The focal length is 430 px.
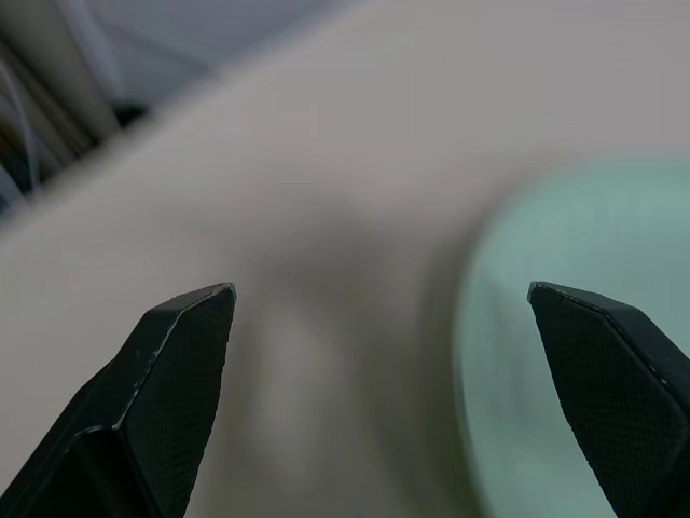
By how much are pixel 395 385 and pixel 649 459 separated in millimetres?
65

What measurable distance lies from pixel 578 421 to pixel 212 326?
74mm

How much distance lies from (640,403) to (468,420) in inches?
1.90

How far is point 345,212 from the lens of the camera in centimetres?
15.5

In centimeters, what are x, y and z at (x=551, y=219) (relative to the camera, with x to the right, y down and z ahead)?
(7.4, -1.5, 15.4)

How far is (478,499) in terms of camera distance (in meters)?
0.10

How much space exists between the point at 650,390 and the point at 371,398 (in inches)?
2.69

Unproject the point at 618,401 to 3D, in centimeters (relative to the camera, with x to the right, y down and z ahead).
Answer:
(4.4, 2.3, 6.9)

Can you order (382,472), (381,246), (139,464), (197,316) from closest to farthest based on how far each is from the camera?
(139,464) → (197,316) → (382,472) → (381,246)

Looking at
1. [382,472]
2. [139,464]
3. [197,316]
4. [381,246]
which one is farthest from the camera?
[381,246]

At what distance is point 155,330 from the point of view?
71 mm

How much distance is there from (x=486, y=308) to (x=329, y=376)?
0.168 feet

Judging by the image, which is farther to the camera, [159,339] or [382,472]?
[382,472]

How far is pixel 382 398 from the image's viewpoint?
116 mm

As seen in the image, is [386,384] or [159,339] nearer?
[159,339]

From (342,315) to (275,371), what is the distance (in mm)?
26

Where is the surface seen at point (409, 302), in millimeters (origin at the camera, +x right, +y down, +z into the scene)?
(19, 13, 133)

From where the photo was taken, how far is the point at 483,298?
0.428ft

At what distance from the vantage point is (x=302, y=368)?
0.388ft

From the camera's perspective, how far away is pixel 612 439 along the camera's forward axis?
70mm

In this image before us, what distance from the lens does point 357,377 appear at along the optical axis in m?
0.12

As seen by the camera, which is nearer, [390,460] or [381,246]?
[390,460]

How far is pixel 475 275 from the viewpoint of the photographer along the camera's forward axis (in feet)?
0.45
